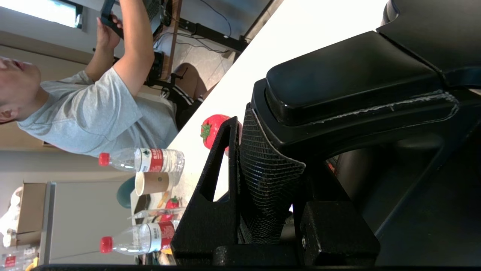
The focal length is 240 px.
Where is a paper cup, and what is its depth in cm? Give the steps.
Location: (152, 181)
Endpoints: (135, 184), (169, 179)
Span in pixels = sqrt((169 - 135)^2 + (184 - 179)^2) = 34 px
True span: about 9.9 cm
Distance from the camera = focal length * true span / span in pixels = 240 * 9.9 / 34 = 69.9 cm
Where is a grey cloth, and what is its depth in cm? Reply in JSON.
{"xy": [92, 121], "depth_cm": 79.5}
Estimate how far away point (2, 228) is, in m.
1.676
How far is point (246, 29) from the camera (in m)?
1.747
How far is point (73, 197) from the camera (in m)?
1.816
